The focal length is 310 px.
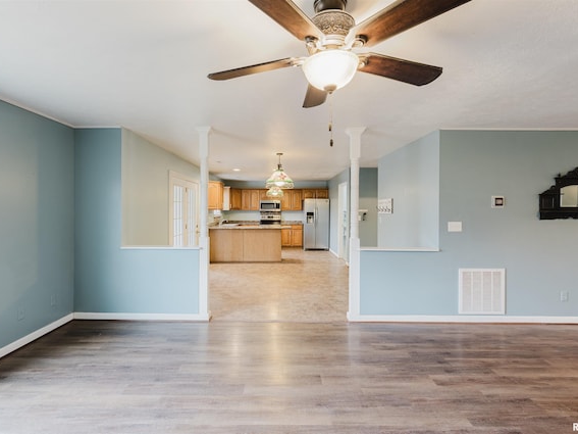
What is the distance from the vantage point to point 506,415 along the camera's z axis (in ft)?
6.95

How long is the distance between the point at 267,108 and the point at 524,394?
10.2 feet

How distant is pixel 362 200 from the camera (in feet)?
24.3

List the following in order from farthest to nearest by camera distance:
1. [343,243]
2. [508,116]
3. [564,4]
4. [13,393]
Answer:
[343,243] > [508,116] > [13,393] > [564,4]

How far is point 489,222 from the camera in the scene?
386cm

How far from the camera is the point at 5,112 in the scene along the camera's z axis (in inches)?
109

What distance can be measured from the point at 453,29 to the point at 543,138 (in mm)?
2956

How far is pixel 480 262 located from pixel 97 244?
4646 mm

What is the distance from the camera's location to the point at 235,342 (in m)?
3.17

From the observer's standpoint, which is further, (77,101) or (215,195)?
(215,195)

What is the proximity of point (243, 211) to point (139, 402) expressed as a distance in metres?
8.84

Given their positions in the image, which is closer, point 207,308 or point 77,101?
point 77,101

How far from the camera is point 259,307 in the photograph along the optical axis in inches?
170

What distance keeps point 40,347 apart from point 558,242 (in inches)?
227

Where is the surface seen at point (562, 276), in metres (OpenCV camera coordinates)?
(3.25, 0.70, 3.83)

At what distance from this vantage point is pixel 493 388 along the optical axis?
242 cm

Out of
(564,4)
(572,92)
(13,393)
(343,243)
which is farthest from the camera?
(343,243)

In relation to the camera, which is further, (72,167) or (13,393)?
(72,167)

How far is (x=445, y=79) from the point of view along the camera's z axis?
2400mm

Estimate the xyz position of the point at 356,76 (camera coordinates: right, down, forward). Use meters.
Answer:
(0.50, -1.05, 2.35)

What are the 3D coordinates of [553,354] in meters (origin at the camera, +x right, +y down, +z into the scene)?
(2.47, 1.29, 3.01)

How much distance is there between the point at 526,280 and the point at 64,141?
18.7ft

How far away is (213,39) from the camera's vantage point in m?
1.83
